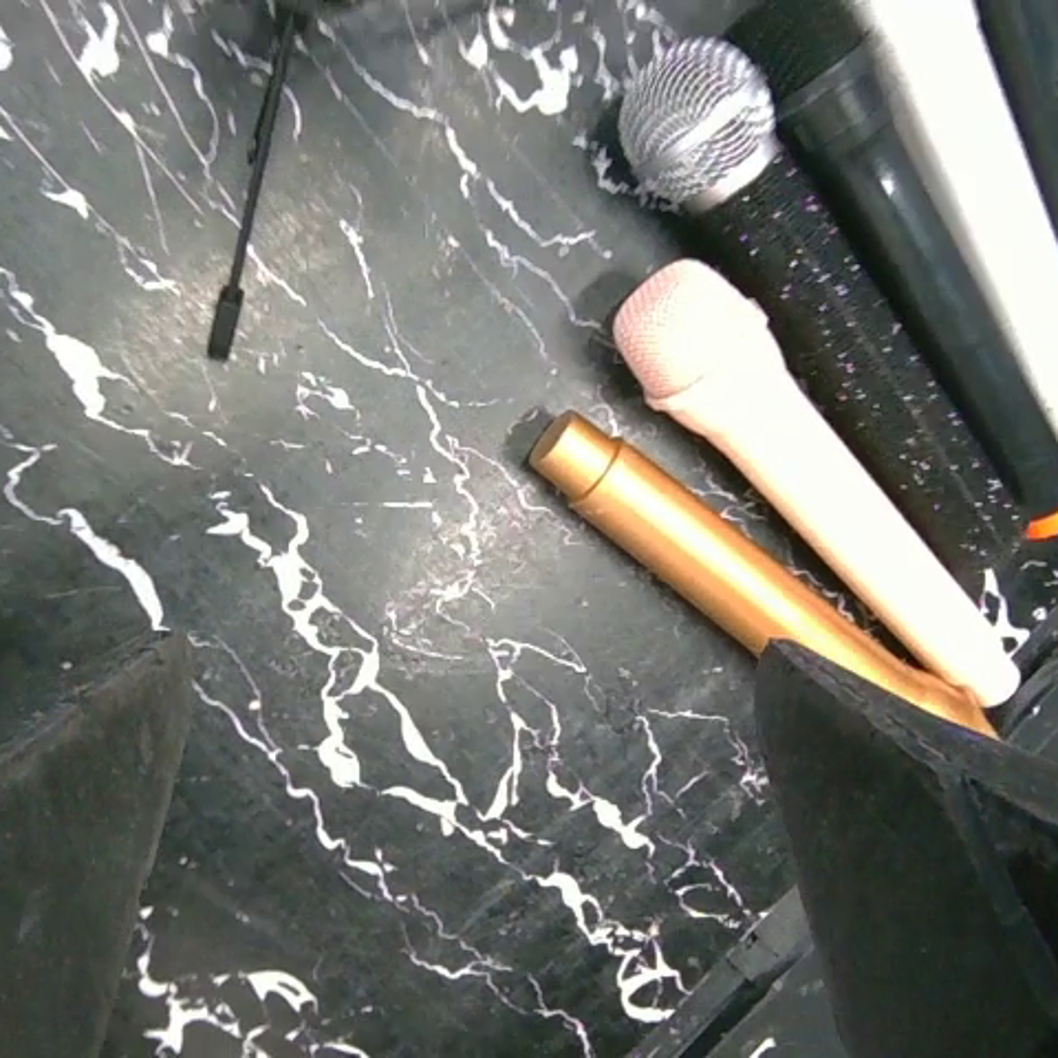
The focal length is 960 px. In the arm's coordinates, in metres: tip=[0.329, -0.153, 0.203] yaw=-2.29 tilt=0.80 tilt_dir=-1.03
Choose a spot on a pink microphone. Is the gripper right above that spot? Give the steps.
Pink microphone: at (697, 342)
Spot straight below the gripper: (306, 522)
Error right in the image ~ 0.126 m
Error up in the image ~ 0.063 m
Image right, in the arm's axes = (cos(yaw), sin(yaw)) = (cos(-2.29), sin(-2.29)) = (-0.659, -0.752)
Image up, in the arm's axes = (-sin(yaw), cos(yaw)) = (0.752, -0.659)
Move = error right * image right + error up * image up = 0.126 * (-0.659, -0.752) + 0.063 * (0.752, -0.659) = (-0.036, -0.136) m
Goal = tip + move = (0.329, -0.153) + (-0.036, -0.136) = (0.293, -0.289) m
Length of the move = sqrt((-0.036)**2 + (-0.136)**2) = 0.141 m
Lined up (within 0.02 m)? 0.141 >= 0.02, so no
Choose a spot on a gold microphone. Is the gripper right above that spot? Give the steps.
Gold microphone: at (633, 501)
Spot straight below the gripper: (306, 522)
Error right in the image ~ 0.110 m
Error up in the image ~ 0.008 m
Image right, in the arm's axes = (cos(yaw), sin(yaw)) = (cos(-2.29), sin(-2.29)) = (-0.659, -0.752)
Image up, in the arm's axes = (-sin(yaw), cos(yaw)) = (0.752, -0.659)
Move = error right * image right + error up * image up = 0.110 * (-0.659, -0.752) + 0.008 * (0.752, -0.659) = (-0.066, -0.088) m
Goal = tip + move = (0.329, -0.153) + (-0.066, -0.088) = (0.263, -0.241) m
Length of the move = sqrt((-0.066)**2 + (-0.088)**2) = 0.110 m
Lined up (within 0.02 m)? 0.110 >= 0.02, so no
